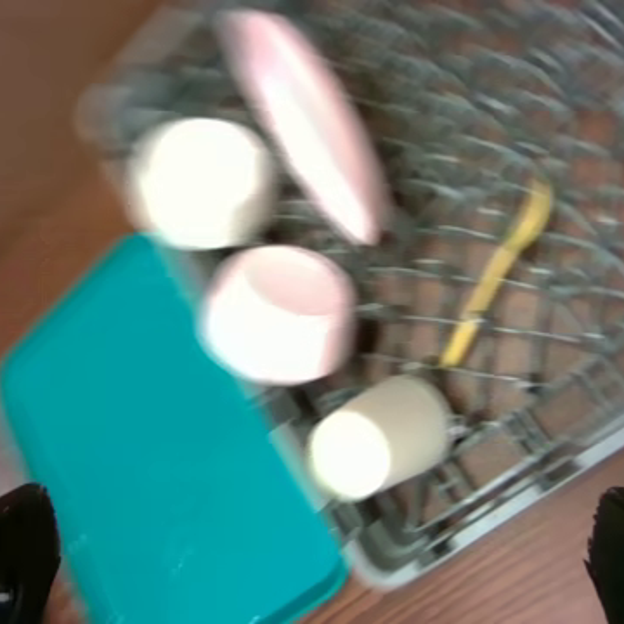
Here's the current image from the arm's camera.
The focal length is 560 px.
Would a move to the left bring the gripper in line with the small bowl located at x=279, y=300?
yes
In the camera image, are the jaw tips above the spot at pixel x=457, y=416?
no
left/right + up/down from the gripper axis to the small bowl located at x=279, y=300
33mm left, 94mm down
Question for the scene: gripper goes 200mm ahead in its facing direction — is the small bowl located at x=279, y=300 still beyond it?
yes
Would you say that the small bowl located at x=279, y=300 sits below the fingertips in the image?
no
